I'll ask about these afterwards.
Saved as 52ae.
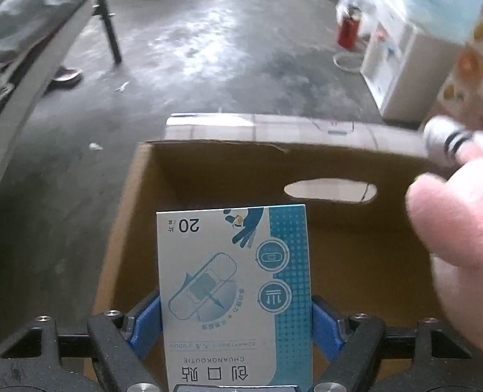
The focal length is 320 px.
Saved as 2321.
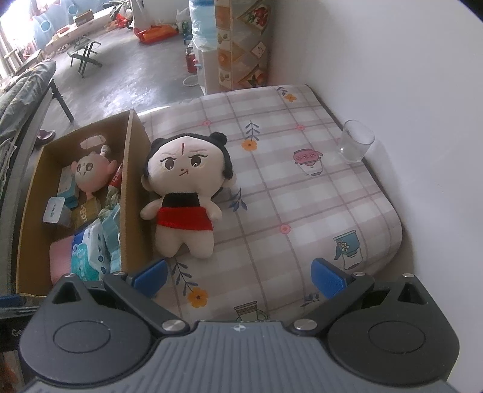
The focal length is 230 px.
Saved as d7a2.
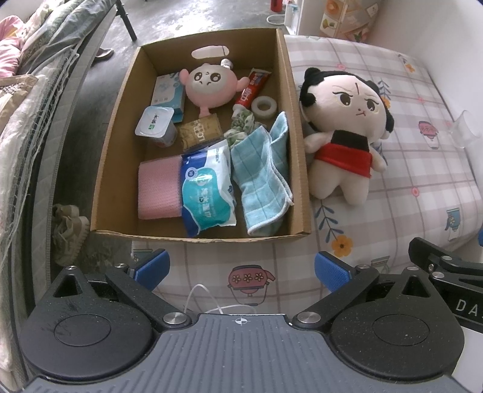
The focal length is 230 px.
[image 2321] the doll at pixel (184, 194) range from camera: 34.2 cm.
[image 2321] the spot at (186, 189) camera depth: 34.1 cm.
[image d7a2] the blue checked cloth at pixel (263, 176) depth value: 33.2 cm.
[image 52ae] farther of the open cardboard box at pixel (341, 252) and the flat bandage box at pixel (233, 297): The open cardboard box.
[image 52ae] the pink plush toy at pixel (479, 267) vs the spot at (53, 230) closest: The pink plush toy at pixel (479, 267).
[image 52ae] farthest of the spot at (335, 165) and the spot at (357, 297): The spot at (357, 297).
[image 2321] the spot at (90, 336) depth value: 4.7 cm.
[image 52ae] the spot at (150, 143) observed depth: 21.0 cm.
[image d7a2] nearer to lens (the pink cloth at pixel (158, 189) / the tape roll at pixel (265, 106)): The pink cloth.
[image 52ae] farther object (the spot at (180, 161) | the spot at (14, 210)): The spot at (14, 210).
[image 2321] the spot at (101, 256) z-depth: 35.0 cm.
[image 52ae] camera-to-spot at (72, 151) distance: 87.4 cm.
